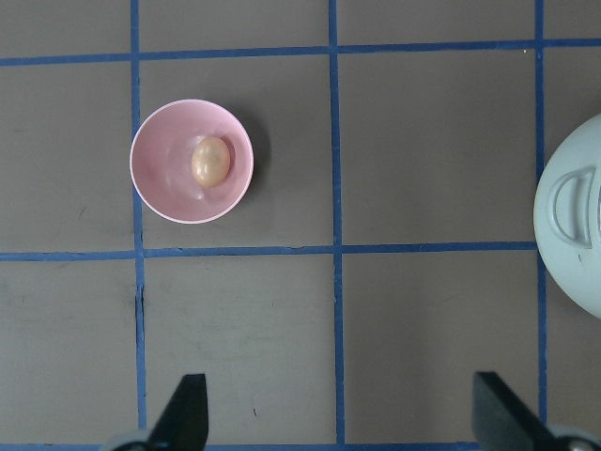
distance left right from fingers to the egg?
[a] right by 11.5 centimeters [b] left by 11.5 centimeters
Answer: b
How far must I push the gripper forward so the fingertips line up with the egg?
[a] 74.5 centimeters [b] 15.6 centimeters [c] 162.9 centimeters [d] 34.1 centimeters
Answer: d
